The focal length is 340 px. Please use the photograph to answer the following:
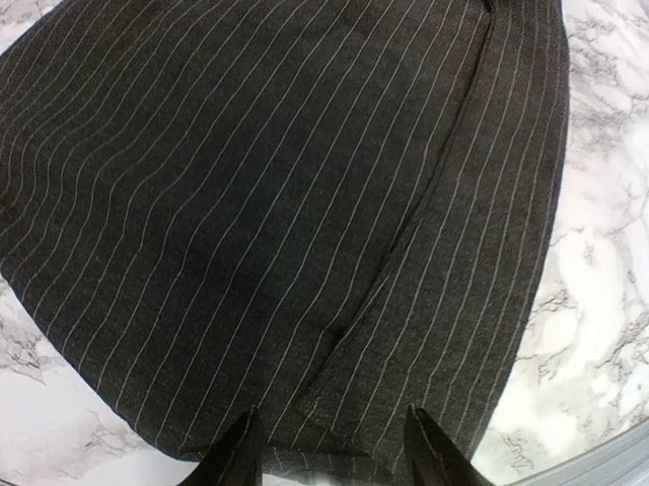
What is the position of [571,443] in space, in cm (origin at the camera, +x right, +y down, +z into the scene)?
(16.6, 13.4, 16.9)

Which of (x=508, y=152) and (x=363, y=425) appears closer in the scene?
(x=363, y=425)

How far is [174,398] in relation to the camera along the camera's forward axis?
0.124 m

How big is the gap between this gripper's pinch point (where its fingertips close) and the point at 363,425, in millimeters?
45

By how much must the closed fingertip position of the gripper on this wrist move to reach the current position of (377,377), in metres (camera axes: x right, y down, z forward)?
(0.019, 0.000, 0.043)

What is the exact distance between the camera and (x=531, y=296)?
0.515 feet

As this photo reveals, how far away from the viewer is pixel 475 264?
0.156 m

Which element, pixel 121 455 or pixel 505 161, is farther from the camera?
pixel 505 161

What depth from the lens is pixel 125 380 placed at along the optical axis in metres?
0.121

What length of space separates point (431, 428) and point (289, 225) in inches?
4.01

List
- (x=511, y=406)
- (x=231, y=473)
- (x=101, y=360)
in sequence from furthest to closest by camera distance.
(x=511, y=406), (x=101, y=360), (x=231, y=473)

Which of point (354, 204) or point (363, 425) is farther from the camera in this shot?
point (354, 204)

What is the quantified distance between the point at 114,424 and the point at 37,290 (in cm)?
7.6

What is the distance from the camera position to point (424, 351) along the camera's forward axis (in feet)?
0.463

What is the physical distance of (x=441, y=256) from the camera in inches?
6.09

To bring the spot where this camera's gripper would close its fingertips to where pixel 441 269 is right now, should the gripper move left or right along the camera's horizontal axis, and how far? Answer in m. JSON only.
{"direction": "right", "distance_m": 0.050}

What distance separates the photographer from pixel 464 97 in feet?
0.578

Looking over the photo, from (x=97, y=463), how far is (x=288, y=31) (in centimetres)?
25.9

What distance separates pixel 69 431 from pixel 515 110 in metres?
0.312

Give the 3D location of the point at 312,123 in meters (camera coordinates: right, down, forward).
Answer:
(-0.009, -0.064, 0.164)

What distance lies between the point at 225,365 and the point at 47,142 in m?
0.156

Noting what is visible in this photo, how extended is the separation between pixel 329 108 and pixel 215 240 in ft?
0.289

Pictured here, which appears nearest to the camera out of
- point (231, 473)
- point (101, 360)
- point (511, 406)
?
point (231, 473)

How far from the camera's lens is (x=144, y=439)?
131 mm

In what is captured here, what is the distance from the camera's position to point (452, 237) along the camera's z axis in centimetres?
15.7

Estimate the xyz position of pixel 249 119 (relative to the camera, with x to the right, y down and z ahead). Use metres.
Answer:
(-0.040, -0.064, 0.157)

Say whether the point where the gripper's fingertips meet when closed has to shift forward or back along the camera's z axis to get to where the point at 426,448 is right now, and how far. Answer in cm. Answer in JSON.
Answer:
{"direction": "back", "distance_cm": 2.4}
